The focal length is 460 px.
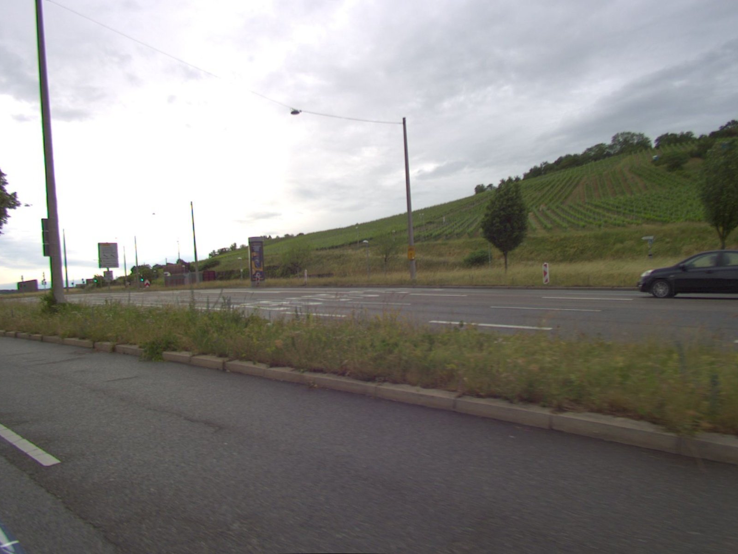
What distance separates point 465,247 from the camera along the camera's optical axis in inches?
2606

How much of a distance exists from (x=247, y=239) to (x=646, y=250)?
130 feet

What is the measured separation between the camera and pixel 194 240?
201ft

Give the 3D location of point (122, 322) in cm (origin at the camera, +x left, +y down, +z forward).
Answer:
(613, 110, 1104)

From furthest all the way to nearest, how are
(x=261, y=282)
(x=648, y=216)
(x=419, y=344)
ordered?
(x=648, y=216), (x=261, y=282), (x=419, y=344)

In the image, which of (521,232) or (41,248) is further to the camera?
(521,232)

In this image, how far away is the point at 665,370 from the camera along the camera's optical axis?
548 cm

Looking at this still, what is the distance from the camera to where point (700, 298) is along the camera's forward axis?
15014 millimetres

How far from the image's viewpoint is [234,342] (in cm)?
841

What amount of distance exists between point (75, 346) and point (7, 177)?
18.9m

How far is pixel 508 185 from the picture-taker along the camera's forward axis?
3621 centimetres

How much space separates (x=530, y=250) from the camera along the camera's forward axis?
57.7m

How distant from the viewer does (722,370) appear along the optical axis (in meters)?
4.72

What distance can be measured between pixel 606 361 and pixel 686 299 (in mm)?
11234

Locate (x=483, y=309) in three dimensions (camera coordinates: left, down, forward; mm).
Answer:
(-3473, 945, 14360)

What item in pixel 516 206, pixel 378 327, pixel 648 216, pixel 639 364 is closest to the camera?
pixel 639 364

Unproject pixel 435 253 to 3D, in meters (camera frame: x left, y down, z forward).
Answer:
(-9.56, -3.26, 67.45)

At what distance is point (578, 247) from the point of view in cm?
5388

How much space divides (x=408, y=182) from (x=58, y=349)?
25.4 meters

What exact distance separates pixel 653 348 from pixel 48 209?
60.0 ft

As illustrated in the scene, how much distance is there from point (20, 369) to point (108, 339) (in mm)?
2421

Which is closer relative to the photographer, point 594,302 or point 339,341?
point 339,341

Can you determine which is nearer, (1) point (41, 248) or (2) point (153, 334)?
(2) point (153, 334)
